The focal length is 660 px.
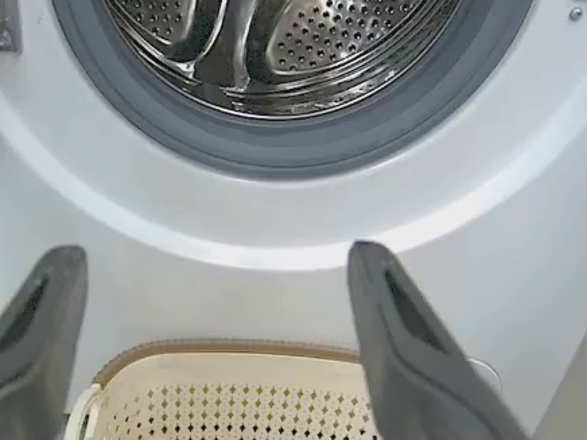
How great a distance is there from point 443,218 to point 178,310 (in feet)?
0.788

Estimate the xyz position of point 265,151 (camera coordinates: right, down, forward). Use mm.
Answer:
(-23, -54, 526)

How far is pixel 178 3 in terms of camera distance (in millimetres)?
809

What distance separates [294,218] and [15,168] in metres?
0.226

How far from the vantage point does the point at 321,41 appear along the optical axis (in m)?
0.857

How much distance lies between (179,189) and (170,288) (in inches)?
3.62

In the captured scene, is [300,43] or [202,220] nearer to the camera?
[202,220]

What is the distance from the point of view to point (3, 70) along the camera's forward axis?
47.2 cm

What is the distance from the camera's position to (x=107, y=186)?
52.9 centimetres

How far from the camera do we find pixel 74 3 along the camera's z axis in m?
0.450

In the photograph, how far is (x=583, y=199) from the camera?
1.756 ft

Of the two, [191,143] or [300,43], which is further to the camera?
[300,43]

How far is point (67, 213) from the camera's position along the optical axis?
0.519m

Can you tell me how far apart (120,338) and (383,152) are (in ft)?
0.946

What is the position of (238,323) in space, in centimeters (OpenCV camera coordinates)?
(-5.0, 9.4, 59.1)

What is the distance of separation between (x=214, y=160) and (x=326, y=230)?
0.367ft

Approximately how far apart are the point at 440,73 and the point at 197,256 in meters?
0.241

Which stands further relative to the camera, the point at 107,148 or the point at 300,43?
the point at 300,43

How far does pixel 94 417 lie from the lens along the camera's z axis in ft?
1.720

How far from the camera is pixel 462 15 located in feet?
1.610

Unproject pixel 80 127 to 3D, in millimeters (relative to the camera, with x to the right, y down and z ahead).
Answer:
(-166, -72, 500)
